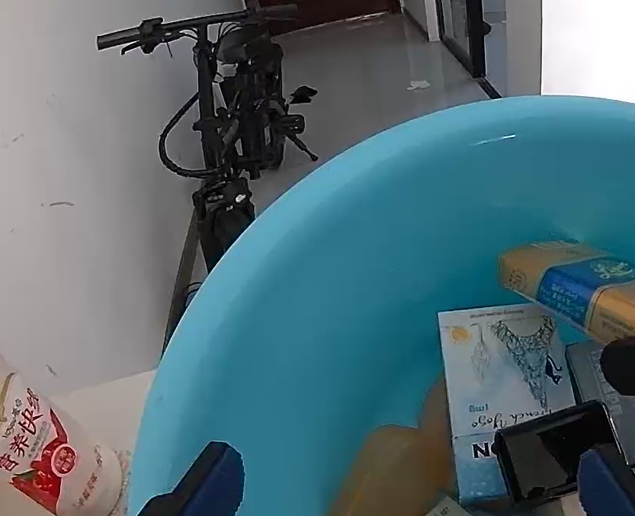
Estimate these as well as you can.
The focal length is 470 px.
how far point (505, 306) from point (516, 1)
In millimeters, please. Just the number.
1435
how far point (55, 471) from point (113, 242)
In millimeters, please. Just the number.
1074
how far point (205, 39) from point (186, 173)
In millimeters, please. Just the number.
330
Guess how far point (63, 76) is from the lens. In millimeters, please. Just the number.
1044
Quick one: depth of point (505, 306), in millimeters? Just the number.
205
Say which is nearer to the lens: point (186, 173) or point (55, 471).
point (55, 471)
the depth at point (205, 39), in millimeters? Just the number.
1001
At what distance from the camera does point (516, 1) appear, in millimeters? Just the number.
1237
